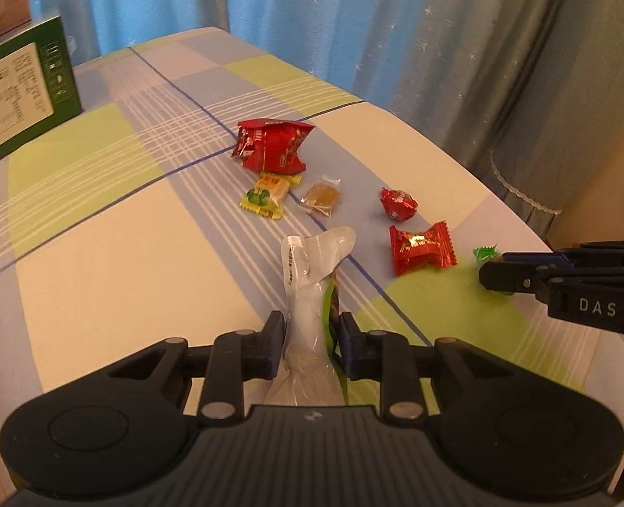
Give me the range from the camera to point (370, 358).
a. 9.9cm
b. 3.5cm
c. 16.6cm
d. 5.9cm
a
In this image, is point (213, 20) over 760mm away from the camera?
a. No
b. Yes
a
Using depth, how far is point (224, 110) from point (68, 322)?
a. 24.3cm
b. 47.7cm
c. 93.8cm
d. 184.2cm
a
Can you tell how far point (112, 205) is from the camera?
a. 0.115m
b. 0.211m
b
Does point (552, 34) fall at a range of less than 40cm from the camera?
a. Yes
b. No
b
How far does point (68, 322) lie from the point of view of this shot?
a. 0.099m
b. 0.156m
b
